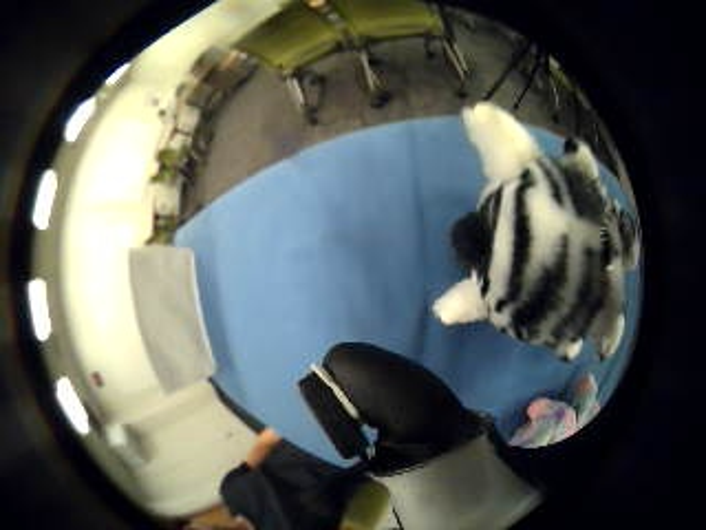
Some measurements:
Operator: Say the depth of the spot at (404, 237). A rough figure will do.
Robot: 13 cm.
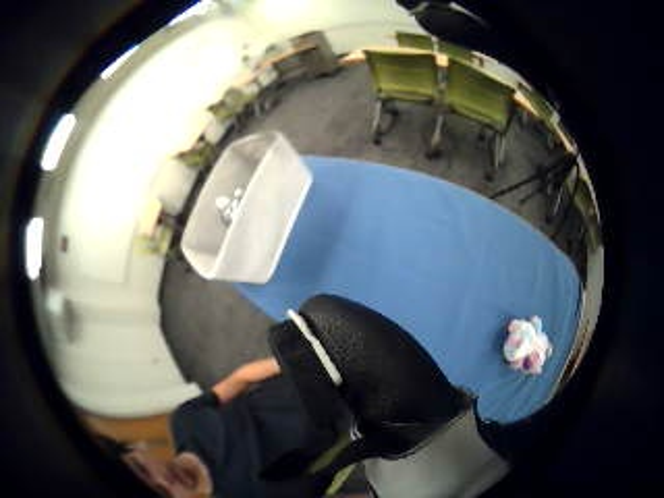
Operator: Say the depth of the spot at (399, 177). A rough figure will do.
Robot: 33 cm.
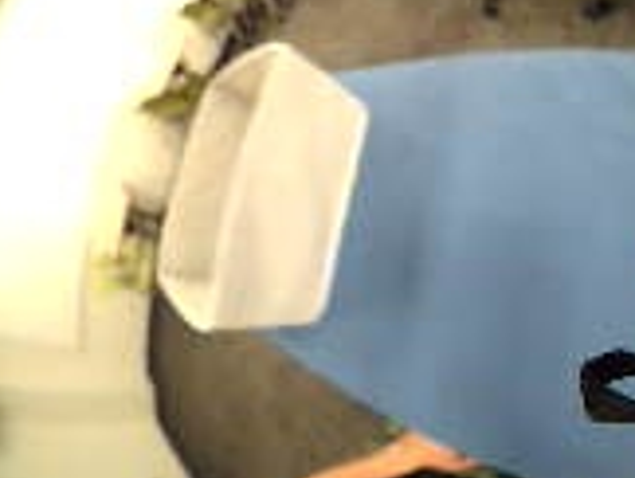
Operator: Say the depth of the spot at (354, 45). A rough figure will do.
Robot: 150 cm.
